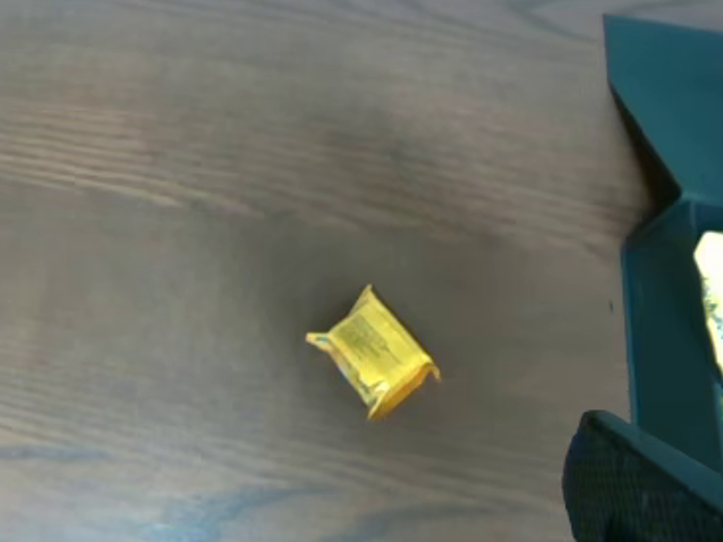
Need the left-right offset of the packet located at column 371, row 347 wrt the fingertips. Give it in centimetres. right: 6.6 cm
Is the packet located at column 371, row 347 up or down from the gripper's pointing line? down
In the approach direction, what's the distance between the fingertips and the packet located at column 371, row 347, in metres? 0.261 m
